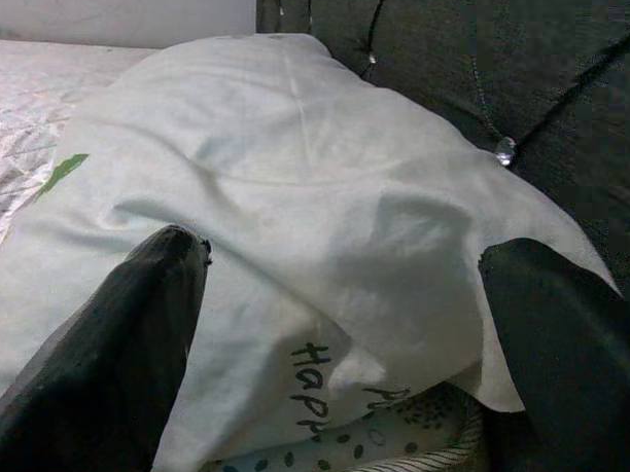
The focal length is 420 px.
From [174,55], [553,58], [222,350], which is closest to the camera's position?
[222,350]

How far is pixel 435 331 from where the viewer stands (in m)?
0.194

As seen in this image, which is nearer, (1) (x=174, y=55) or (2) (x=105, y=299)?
(2) (x=105, y=299)

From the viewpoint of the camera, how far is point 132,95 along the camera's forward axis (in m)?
0.325

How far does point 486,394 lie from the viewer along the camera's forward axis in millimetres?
216

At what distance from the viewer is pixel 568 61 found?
0.680 ft

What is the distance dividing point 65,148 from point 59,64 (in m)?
0.903

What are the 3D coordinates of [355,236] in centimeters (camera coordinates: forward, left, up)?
(17.8, -1.7, 0.0)

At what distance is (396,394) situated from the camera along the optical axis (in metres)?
0.221

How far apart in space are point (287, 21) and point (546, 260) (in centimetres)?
87.6

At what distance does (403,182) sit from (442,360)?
3.50 inches

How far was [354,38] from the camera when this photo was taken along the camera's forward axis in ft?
1.643

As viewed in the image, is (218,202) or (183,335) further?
(218,202)

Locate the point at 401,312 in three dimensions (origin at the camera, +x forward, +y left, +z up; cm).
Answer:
(18.6, -3.8, -3.3)

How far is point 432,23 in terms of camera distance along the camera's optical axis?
33.9cm

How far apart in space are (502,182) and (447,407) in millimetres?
170

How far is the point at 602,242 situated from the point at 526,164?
0.213ft

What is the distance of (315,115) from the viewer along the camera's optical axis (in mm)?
249

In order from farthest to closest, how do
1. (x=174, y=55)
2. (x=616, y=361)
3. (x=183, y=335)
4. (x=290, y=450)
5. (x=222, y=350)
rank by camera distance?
(x=174, y=55)
(x=290, y=450)
(x=222, y=350)
(x=183, y=335)
(x=616, y=361)

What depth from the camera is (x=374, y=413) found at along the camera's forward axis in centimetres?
28.3

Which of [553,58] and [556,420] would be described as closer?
[556,420]

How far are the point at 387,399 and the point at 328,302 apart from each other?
8.2 centimetres

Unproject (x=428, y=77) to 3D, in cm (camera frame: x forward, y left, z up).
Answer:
(34.8, -9.5, 13.2)
